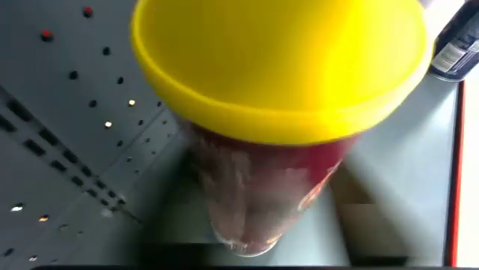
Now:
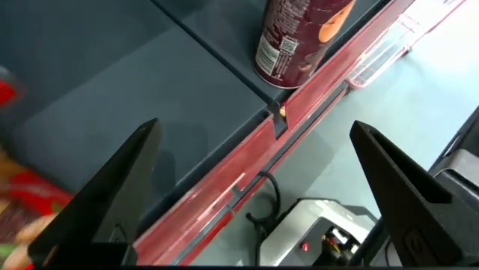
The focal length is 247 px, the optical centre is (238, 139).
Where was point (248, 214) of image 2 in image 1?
out of view
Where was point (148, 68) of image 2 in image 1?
out of view
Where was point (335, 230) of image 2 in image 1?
out of view
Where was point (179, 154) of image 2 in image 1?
out of view
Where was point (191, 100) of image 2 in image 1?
out of view
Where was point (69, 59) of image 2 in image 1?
out of view
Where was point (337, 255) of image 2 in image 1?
out of view
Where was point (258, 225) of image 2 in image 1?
out of view
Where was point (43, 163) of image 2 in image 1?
out of view
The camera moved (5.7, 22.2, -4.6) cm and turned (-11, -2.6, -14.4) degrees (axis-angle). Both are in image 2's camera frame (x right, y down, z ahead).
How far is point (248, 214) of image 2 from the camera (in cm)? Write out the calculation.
Same point in image 1: out of view, so can't triangulate
Depth ≈ 104.2 cm
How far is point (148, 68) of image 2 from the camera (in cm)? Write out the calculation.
Same point in image 1: out of view, so can't triangulate
Depth ≈ 24.1 cm
